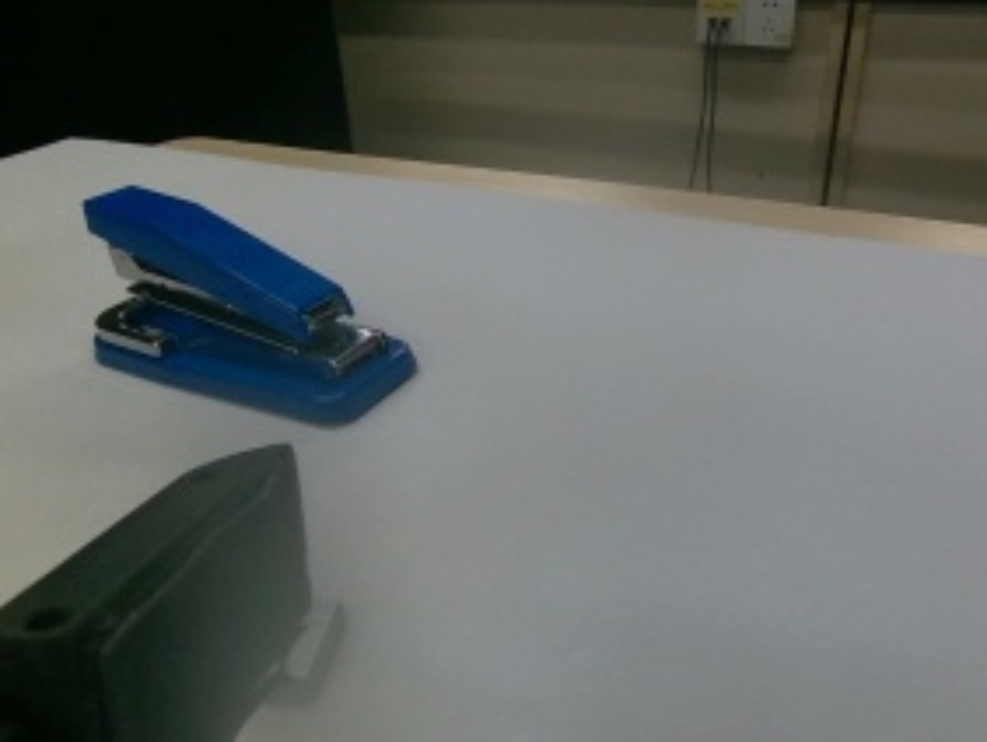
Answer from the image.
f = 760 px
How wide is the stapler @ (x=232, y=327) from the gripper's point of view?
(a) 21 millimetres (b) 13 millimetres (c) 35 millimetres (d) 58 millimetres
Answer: (d) 58 millimetres
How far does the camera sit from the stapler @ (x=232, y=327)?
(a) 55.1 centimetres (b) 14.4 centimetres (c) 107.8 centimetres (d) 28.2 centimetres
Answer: (d) 28.2 centimetres
